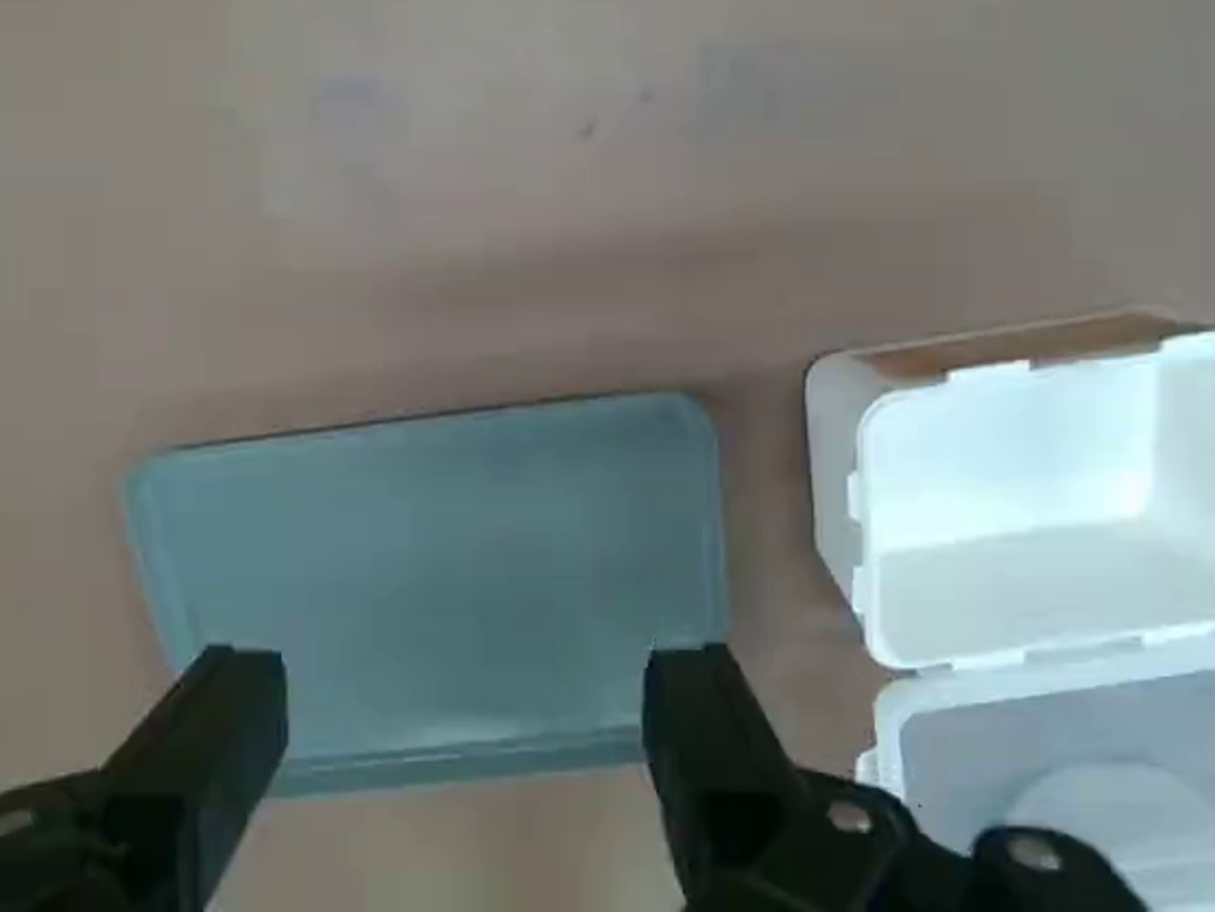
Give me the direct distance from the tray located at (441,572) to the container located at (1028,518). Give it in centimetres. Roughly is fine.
Around 36 centimetres.
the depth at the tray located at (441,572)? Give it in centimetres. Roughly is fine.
52 centimetres from the camera.
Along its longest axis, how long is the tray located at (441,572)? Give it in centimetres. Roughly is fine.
36 centimetres or so.
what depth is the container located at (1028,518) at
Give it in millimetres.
507 millimetres, roughly.
